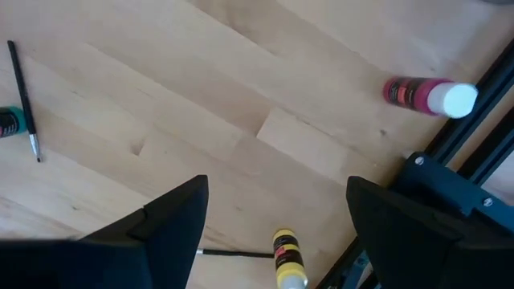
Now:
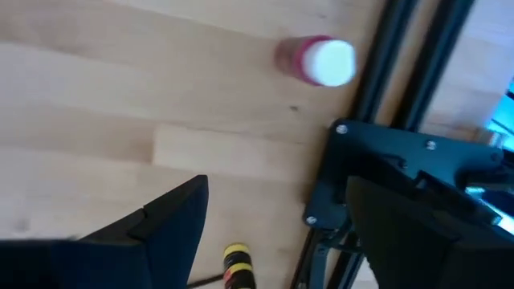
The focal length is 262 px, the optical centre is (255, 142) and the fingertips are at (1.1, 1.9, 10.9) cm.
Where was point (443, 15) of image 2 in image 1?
out of view
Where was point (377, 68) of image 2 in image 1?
[464, 123]
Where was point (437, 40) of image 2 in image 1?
out of view
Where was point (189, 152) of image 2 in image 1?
[288, 138]
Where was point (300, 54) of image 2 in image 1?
[427, 89]
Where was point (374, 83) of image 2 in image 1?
[456, 135]
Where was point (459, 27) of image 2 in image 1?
out of view
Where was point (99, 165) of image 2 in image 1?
[217, 123]
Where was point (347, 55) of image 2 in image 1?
[473, 97]
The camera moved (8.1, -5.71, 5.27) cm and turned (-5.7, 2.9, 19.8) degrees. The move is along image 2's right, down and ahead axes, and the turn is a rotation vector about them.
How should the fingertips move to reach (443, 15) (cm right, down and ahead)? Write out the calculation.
Match in image 1: out of view, so can't triangulate
Depth by eye ≈ 23.9 cm
Right of the camera ≈ 17.4 cm
Down from the camera ≈ -11.8 cm
Offset = (right, down, depth) - fingertips = (17.4, -11.8, 23.9) - (1.1, 1.9, 10.9) = (16.3, -13.7, 13.0) cm
Between the fingers? no
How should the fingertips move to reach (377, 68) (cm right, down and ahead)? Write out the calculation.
Match in image 1: (464, 123)
Lens distortion: small
Without the rotation = (464, 123) rotated by (5.7, -2.9, -19.8) degrees = (426, 31)
Disparity in x = 426 - 377 = 49 px
Pixels from centre = 426 - 255 = 171 px
Depth = (focal length × move right - pixels from centre × move ahead) / disparity = (262 × 8.1 - 171 × 5.27) / 49 = (2122.2 - 901.17) / 49 = 1221.03 / 49 = 24.9 cm
Right of the camera = (x - centre x) × depth / focal length = (377 - 255) × 24.9 / 262 = 11.6 cm
Down from the camera = (y - centre y) × depth / focal length = (68 - 142) × 24.9 / 262 = -7.0 cm
Offset = (right, down, depth) - fingertips = (11.6, -7.0, 24.9) - (1.1, 1.9, 10.9) = (10.5, -8.9, 14.0) cm
Between the fingers? no
